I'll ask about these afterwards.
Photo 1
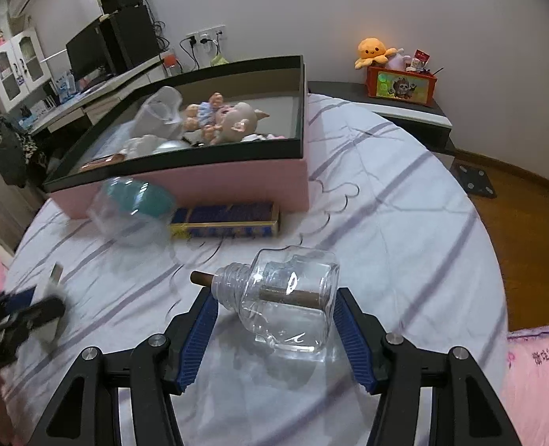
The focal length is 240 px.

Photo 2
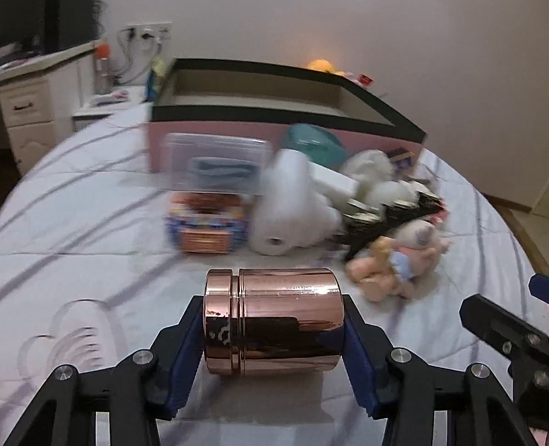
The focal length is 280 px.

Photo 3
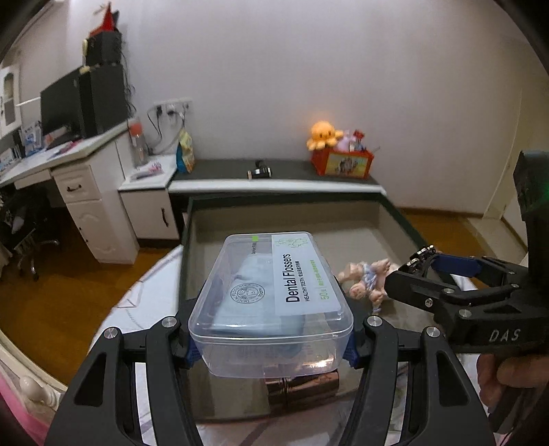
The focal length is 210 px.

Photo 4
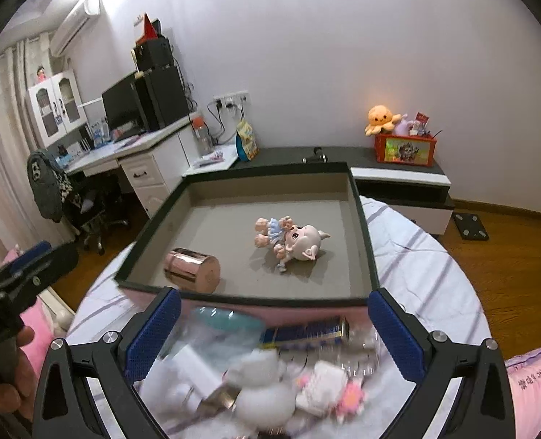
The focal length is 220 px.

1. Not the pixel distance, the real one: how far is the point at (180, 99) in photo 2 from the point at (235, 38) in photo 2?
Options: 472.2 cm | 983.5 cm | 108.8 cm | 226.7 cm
108.8 cm
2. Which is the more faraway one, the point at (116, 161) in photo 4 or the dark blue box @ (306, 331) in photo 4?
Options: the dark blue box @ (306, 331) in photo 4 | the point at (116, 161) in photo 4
the point at (116, 161) in photo 4
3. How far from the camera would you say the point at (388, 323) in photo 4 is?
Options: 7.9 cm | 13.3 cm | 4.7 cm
7.9 cm
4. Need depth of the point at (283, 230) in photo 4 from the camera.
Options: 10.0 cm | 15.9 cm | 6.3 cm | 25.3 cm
25.3 cm
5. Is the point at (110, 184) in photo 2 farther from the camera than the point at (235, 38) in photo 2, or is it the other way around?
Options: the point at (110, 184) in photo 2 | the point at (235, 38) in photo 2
the point at (235, 38) in photo 2
